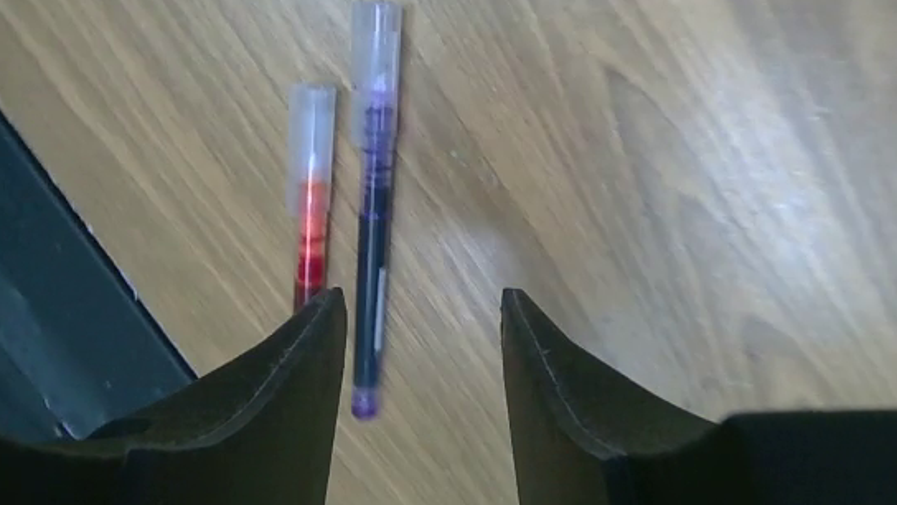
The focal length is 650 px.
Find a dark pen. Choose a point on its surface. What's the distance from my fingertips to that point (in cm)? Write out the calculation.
Where the fingertips would meet: at (421, 305), depth ≈ 14.9 cm
Dark pen: at (375, 18), depth ≈ 19.0 cm
Ahead = object depth − fingertip depth = 19.0 − 14.9 = 4.1 cm
Right of the fingertips ≈ -1.5 cm
Down from the fingertips ≈ -7.9 cm
Distance = √(ahead² + right² + down²) = √(4.1² + (-1.5)² + (-7.9)²) = 9.0 cm
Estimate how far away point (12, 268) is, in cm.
24.6
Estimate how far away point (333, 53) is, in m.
0.201
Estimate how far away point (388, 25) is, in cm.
19.0
